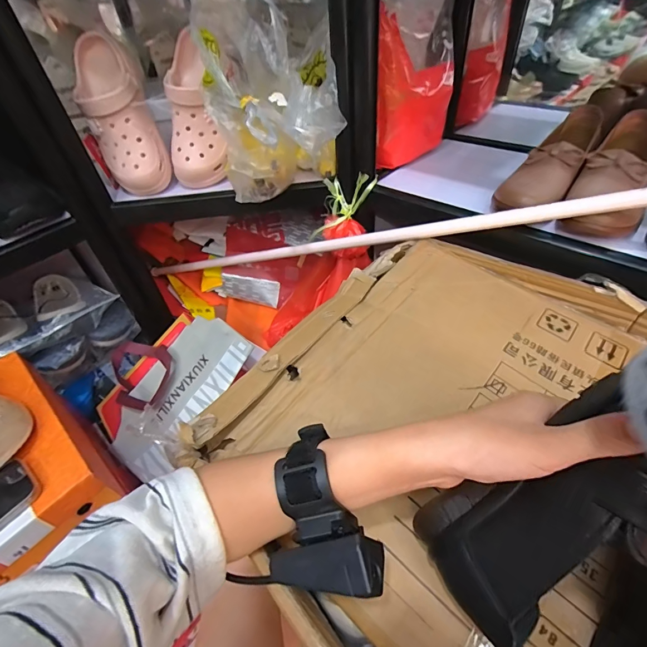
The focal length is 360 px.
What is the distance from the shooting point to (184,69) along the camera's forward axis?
1.980ft

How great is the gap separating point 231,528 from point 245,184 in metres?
0.501

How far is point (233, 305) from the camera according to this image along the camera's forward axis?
873 mm

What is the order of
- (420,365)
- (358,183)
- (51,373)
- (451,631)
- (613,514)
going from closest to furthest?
(613,514) → (451,631) → (420,365) → (358,183) → (51,373)

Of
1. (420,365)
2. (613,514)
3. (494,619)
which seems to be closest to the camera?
(613,514)

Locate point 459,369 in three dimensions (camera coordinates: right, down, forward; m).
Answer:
(0.145, 0.049, 0.379)

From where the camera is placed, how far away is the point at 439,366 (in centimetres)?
38.0

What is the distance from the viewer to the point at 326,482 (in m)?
0.224

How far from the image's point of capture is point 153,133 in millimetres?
611

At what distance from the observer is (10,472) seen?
45.5 cm

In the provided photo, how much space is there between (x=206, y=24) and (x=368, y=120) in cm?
27.0

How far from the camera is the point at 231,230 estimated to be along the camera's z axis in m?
0.794

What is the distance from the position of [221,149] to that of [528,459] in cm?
62.9

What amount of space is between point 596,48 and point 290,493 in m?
2.584

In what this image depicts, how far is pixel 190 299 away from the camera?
2.895ft

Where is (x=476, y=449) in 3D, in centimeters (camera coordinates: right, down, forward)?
(8.7, 7.1, 20.2)

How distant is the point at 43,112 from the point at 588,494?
2.405 ft

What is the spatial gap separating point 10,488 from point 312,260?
569 millimetres

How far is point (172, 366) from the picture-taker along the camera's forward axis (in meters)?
0.683

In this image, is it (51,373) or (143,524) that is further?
(51,373)

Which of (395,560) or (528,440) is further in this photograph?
(395,560)

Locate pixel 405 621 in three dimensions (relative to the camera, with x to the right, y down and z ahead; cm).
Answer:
(6.0, 21.8, 26.0)

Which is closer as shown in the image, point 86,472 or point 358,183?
point 86,472
